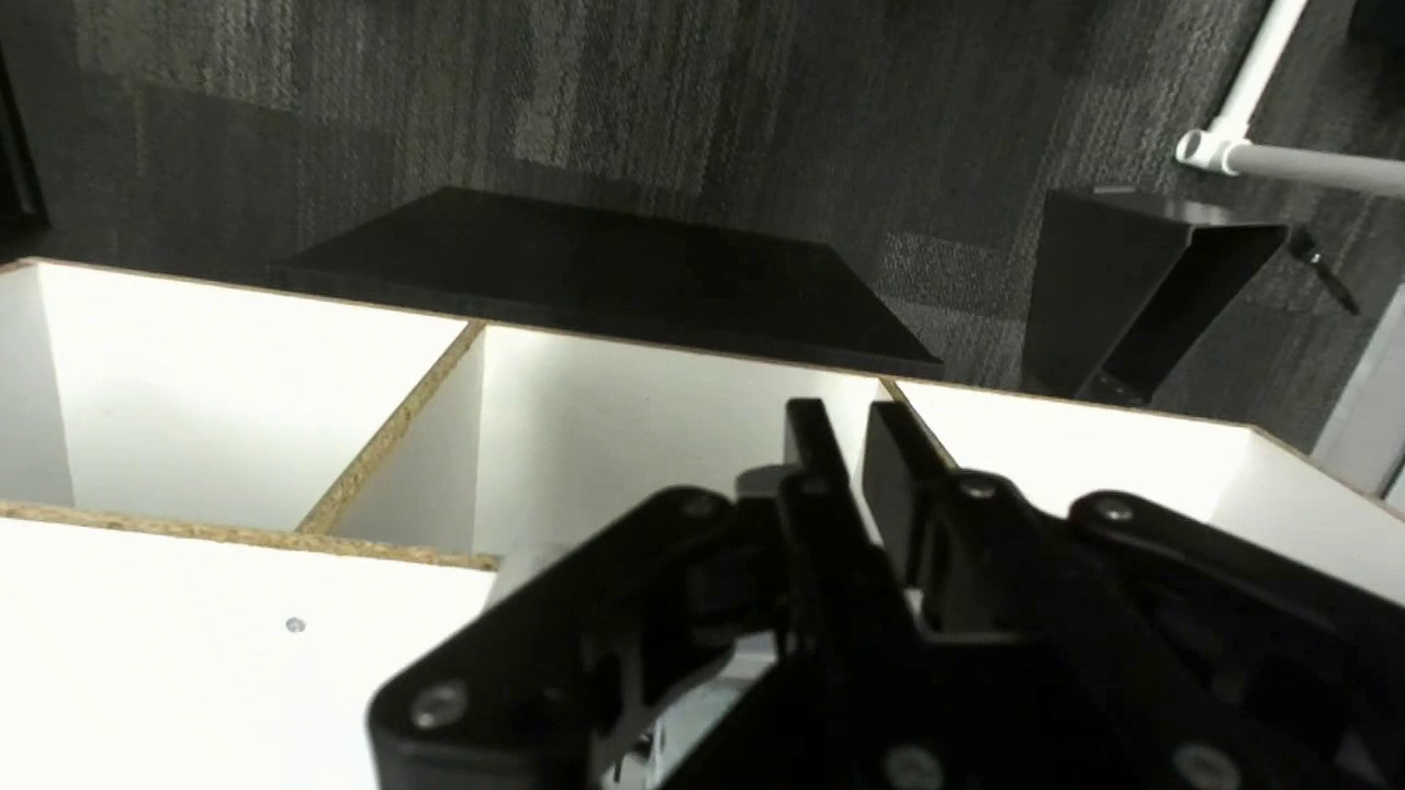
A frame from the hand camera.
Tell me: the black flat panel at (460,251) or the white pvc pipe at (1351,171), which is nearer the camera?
black flat panel
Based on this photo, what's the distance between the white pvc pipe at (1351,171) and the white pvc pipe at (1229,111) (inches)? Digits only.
8.3
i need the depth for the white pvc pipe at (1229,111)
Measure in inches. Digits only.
38.9
